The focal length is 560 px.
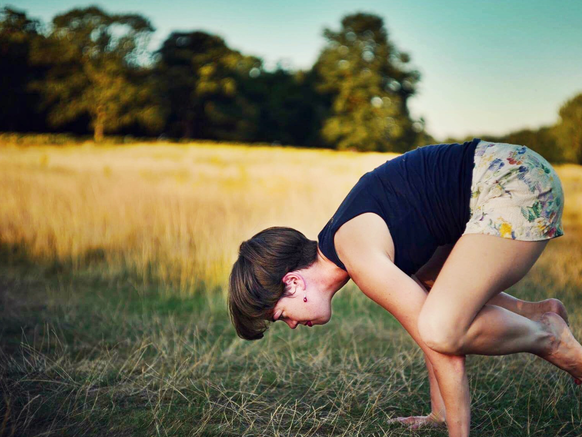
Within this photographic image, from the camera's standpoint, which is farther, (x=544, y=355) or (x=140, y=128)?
(x=140, y=128)

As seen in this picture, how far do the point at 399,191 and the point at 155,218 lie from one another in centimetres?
538

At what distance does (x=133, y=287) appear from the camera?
5383 millimetres

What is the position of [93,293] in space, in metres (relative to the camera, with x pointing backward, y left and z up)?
(-5.14, 1.76, -0.67)

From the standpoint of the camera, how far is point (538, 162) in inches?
81.6

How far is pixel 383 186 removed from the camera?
211 centimetres

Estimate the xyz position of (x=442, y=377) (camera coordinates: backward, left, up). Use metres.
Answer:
(-2.01, -0.55, -0.58)

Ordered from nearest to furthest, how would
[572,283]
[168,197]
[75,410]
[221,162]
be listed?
1. [75,410]
2. [572,283]
3. [168,197]
4. [221,162]

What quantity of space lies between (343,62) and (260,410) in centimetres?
3894

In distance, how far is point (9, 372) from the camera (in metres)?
3.00

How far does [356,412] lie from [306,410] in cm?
24

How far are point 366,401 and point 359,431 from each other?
459 millimetres

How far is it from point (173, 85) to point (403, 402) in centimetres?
4104

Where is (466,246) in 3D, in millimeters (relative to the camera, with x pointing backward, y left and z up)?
(-1966, -628, -99)

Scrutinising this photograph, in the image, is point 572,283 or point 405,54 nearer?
point 572,283

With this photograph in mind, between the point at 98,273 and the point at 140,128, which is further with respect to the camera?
the point at 140,128

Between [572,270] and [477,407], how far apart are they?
12.5 feet

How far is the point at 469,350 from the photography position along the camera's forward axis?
198 centimetres

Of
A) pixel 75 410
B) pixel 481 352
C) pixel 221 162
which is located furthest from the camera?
pixel 221 162

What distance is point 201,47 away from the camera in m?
44.2

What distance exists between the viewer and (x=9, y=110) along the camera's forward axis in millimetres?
26232

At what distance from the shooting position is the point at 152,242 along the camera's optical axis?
21.1ft

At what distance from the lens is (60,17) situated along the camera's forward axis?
34.6m
